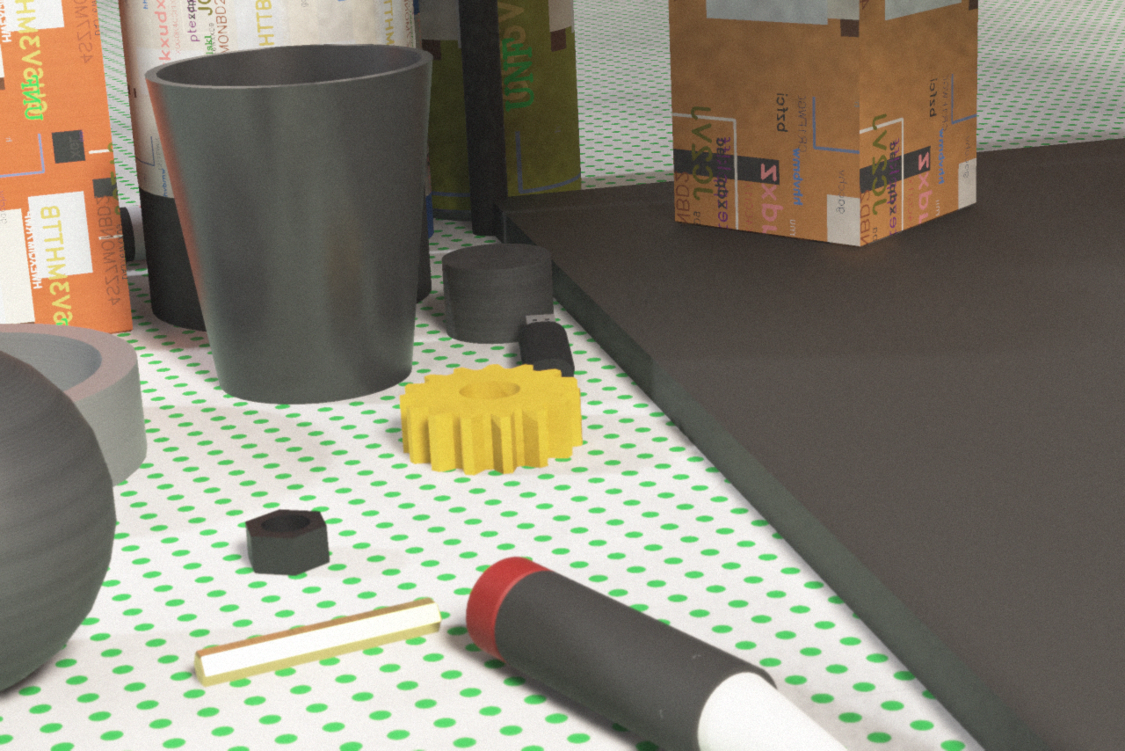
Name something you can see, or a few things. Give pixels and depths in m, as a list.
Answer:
- gear [491, 419]: 0.481 m

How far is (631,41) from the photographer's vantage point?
116.7 centimetres

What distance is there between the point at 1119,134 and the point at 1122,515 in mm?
468

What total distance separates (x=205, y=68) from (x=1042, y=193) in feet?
0.942

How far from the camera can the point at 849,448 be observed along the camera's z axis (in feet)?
1.480

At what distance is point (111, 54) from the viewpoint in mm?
1221

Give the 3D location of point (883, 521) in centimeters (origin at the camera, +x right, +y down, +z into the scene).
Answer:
(6.4, 2.9, 40.9)

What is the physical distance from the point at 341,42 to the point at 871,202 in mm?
167

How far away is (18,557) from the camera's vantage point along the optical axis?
349mm

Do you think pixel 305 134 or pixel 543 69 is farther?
pixel 543 69

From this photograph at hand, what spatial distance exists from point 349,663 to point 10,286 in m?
0.262

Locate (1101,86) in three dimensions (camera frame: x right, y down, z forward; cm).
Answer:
(24.9, -13.3, 95.2)

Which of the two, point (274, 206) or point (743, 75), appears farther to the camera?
point (743, 75)

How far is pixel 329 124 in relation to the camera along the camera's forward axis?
0.512 metres

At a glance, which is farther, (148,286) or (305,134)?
(148,286)

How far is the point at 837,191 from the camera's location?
62.5cm

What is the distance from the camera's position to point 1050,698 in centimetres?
33.1

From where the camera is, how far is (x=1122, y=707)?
1.073ft
